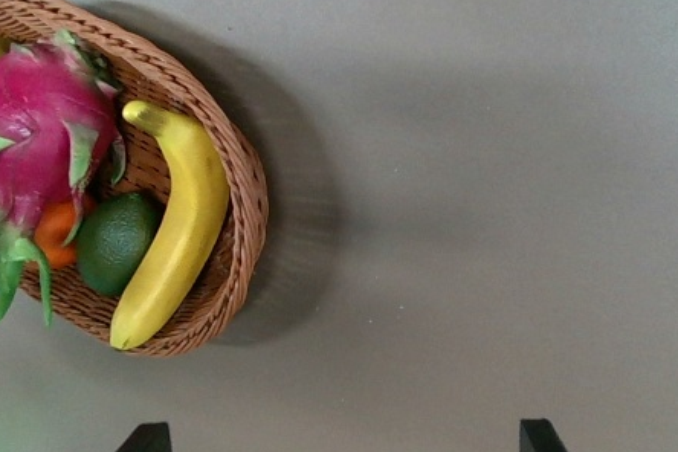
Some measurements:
From the camera's view, is the claim 'the dragon fruit @ column 34, row 124 is not left of the banana' mistaken?

Yes

True or false: from the camera, it is false that the banana is left of the dragon fruit @ column 34, row 124?

True

Sweeping a ruler's edge top-to-bottom across the picture, which object does it meet first, the banana or the dragon fruit @ column 34, row 124?

The dragon fruit

Want the basket @ column 17, row 12 farther from the image centre? Push it from which side, right or left?

Right

